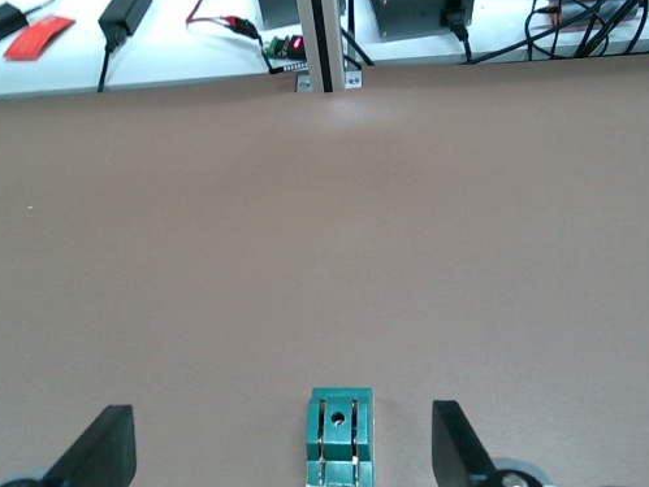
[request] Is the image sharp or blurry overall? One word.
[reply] Sharp
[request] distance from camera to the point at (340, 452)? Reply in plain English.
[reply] About 32.7 cm from the camera.
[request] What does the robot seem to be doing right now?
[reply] It looks like the open gripper is lined up around the teal part, maybe to pick it up, or it has just let it go.
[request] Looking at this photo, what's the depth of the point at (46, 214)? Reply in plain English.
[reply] About 53.0 cm.
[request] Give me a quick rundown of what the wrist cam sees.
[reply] A mostly bare tan-brown surface fills the view, with a teal plastic part at the bottom centre between two black gripper fingers. Along the top edge there's a white surface with black cables, power adapters, a small circuit board with a red light and a red tag. A metal upright post stands at the top centre.
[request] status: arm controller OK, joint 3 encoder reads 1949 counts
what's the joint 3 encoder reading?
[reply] 1949 counts
